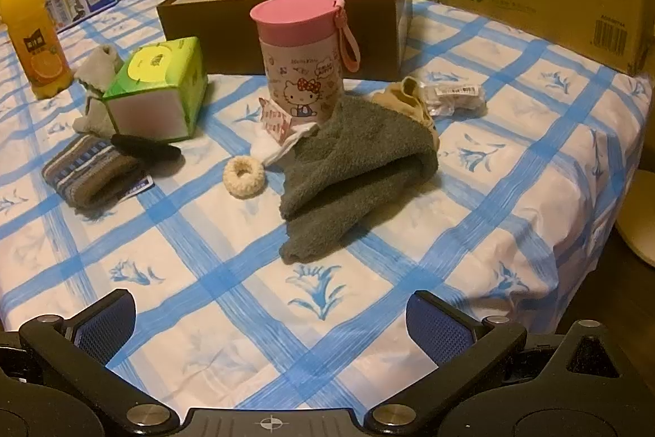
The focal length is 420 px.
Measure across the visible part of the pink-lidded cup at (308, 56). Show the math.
True size: about 10.2 cm
Edges: (265, 67), (357, 45)
Apparent size = sqrt((357 - 265)^2 + (67 - 45)^2) = 95 px
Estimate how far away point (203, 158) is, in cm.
46.8
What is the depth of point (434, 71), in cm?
52.2
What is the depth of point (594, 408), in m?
0.051
